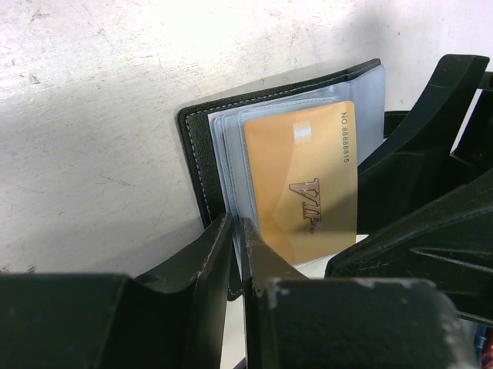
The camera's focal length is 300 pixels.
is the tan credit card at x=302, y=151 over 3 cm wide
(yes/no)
Yes
